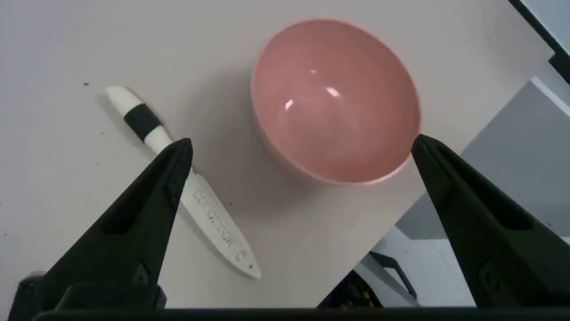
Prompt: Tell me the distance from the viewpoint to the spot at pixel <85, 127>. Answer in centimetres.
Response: 25.7 cm

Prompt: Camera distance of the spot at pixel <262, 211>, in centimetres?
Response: 27.0 cm

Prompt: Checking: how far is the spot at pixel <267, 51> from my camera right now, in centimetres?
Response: 24.3 cm

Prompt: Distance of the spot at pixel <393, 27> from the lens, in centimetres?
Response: 38.3 cm

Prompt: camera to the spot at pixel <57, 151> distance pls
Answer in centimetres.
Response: 24.7 cm

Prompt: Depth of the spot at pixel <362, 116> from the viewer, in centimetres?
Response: 29.7 cm

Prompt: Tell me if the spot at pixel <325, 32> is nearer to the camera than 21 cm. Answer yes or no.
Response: no

